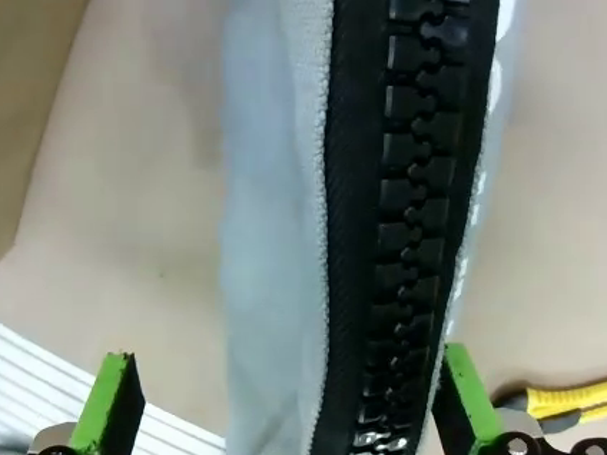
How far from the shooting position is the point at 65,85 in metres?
0.17

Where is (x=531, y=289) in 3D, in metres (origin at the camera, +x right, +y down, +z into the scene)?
(0.095, 0.025, 0.201)

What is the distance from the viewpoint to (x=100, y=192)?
0.19 meters

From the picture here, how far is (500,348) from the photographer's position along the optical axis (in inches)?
8.55

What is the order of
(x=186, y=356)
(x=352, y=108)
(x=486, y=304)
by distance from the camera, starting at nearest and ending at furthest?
(x=352, y=108)
(x=486, y=304)
(x=186, y=356)

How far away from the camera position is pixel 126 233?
7.79 inches

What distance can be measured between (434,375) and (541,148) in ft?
0.33

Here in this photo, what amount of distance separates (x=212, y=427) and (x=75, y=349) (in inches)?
3.19

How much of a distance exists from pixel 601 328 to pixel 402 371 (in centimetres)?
15.7

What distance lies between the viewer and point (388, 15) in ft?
0.25

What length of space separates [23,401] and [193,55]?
0.47m

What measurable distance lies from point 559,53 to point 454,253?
0.10 m

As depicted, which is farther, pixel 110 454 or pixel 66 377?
pixel 66 377

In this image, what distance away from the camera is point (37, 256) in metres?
0.21

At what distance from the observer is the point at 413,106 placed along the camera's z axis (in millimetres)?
82

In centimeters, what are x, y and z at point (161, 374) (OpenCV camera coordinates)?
(-6.7, 7.0, 23.6)

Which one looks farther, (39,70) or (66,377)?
(66,377)

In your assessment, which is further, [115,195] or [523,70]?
[115,195]

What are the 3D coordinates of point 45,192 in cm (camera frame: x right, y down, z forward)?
(-10.3, -1.4, 19.0)

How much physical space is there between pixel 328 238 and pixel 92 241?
0.14 m

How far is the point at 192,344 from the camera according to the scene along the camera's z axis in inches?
8.85

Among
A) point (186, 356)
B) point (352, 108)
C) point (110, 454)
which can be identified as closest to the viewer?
point (352, 108)

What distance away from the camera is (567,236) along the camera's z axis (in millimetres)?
188
